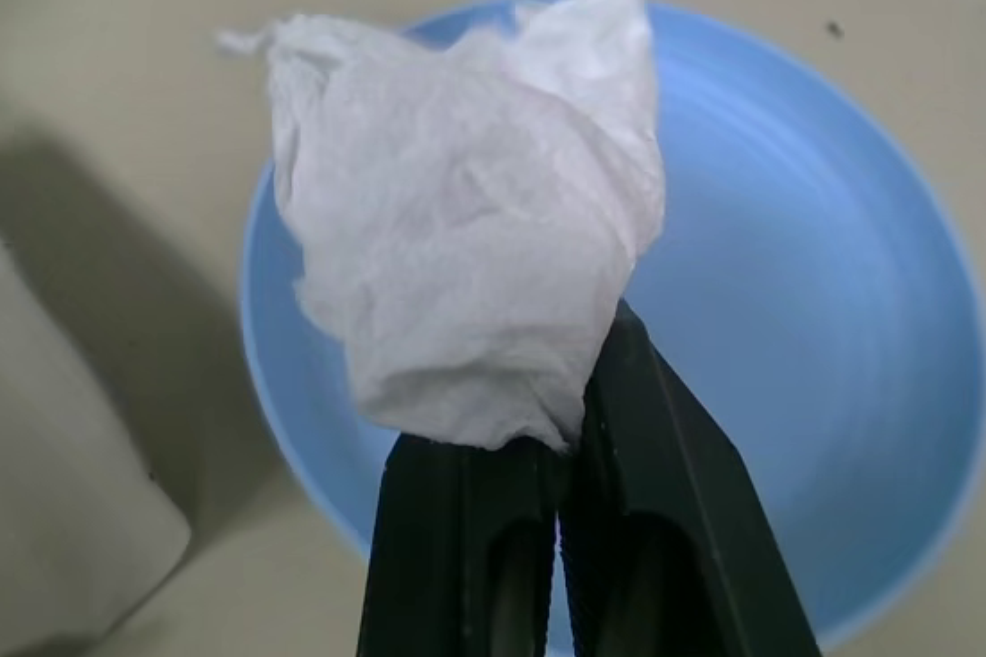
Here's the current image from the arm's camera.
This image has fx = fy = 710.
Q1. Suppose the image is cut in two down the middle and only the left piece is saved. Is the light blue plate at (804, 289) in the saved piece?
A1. no

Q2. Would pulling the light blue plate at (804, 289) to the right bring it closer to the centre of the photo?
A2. no

